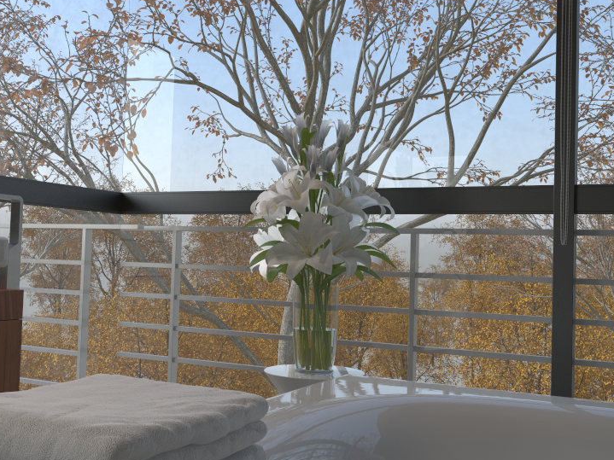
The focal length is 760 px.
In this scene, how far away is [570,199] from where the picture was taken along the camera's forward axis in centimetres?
241

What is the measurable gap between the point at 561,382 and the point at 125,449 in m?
1.92

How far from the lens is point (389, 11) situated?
16.4ft

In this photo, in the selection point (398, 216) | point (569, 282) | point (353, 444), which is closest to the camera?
point (353, 444)

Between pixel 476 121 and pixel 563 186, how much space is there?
2.21 m

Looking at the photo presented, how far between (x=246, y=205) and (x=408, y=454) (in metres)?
1.49

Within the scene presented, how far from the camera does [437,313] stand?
20.2 feet

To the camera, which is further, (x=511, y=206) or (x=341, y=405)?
(x=511, y=206)

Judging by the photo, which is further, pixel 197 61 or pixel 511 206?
pixel 197 61

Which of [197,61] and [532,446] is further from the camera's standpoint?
[197,61]

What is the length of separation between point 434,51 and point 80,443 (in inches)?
621

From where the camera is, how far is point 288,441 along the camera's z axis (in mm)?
1442

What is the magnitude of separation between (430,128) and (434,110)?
0.16 metres

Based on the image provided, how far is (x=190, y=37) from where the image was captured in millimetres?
5790

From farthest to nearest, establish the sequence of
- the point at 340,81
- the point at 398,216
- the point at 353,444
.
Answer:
the point at 340,81 → the point at 398,216 → the point at 353,444

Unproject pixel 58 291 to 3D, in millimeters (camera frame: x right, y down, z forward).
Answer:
(-2555, 632, 7737)

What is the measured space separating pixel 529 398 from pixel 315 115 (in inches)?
536

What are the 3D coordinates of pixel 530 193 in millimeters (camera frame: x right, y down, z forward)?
(730, -120, 2486)

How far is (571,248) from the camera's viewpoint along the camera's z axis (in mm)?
2404

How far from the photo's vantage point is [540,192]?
247 centimetres

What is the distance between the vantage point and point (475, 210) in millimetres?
2562

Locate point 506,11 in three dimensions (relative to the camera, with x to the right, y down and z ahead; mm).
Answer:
(3388, -3710, 12900)

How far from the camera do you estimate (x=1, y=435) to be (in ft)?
2.74
